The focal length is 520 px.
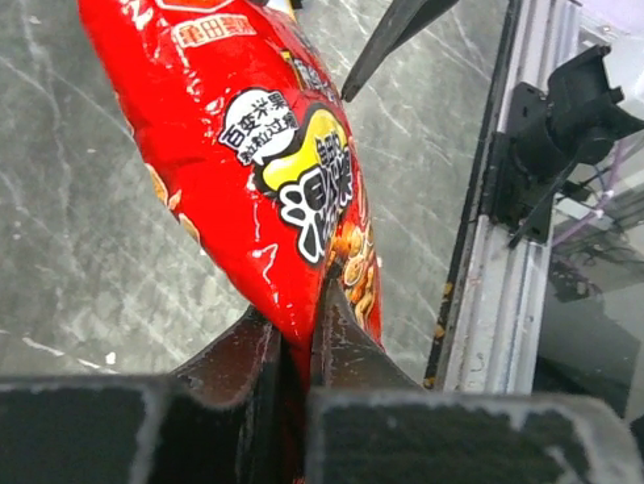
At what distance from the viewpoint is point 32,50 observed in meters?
0.46

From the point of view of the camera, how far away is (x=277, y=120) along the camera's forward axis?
0.10 meters

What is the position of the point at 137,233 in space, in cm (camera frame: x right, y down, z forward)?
(-15.5, -0.7, 43.3)

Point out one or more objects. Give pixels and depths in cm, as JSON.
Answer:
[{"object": "red packet", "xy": [239, 162], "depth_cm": 10.2}]

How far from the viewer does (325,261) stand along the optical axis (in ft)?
0.37

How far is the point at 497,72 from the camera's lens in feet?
2.05

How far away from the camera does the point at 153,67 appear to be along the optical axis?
0.324ft

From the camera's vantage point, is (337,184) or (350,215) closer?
(337,184)

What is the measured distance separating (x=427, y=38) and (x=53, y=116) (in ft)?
1.36

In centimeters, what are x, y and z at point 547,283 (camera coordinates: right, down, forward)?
(25.6, 4.7, 58.0)

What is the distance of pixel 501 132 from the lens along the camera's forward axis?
579mm

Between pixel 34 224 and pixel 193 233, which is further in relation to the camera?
pixel 34 224

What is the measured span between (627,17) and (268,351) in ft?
2.70

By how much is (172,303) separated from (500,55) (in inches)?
19.53

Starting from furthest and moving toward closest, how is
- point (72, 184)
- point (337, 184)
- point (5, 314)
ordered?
point (72, 184) → point (5, 314) → point (337, 184)

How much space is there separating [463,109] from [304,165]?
0.52 m

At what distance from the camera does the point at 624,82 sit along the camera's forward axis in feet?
1.39

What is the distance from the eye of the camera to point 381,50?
171 mm
